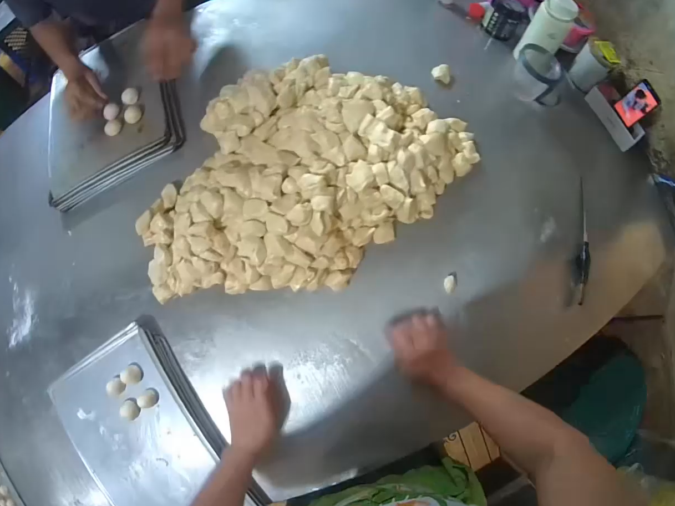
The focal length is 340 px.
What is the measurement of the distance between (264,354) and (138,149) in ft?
1.546

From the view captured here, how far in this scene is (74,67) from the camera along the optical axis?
556mm

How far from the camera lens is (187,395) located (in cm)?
52.9

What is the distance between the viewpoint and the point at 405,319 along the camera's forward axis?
1.841 feet

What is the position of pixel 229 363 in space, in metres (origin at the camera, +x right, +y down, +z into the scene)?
(-0.189, 0.197, 0.563)

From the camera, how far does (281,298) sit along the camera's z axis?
0.583m

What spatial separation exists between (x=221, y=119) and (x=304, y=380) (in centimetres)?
50.3

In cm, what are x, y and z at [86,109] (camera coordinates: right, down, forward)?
(-56.0, -32.2, 56.2)

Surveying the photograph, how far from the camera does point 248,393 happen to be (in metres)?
0.505

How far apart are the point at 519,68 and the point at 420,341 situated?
0.617 m

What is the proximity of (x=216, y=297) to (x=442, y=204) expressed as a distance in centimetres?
44.6

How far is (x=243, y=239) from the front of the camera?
0.540 meters

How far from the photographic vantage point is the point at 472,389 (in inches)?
18.43

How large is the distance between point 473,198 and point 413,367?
0.335 meters

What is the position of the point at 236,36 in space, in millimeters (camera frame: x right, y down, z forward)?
(-232, -517, 668)

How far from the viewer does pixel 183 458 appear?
495 mm

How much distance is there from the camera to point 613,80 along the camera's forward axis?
0.607 meters

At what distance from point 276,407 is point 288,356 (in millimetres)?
93
